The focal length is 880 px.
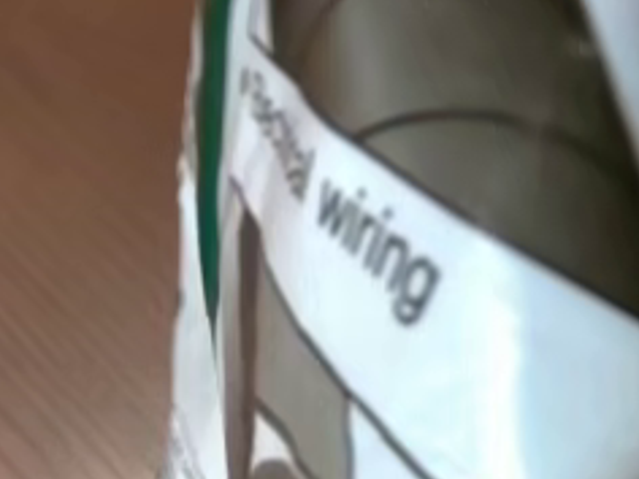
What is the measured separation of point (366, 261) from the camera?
6.3cm

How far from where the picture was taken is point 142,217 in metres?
0.210

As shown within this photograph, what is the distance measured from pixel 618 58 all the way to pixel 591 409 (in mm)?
22

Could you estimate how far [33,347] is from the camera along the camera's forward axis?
0.212 m

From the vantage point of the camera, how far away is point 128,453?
0.651ft

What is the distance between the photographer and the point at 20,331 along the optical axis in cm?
21.3

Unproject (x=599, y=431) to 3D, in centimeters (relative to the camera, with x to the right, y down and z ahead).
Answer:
(1.8, 1.2, 5.6)

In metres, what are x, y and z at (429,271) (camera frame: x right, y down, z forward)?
(0.007, 0.002, 0.060)

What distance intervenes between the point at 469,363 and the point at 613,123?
0.018 metres

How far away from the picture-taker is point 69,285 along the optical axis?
0.696 feet

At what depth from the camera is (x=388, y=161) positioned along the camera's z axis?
0.062 m

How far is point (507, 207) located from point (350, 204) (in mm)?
12

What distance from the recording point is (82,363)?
20.7cm

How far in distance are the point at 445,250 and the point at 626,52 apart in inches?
0.66

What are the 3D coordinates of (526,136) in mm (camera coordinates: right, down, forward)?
(13, -7, 58)

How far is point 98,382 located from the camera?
20.5cm
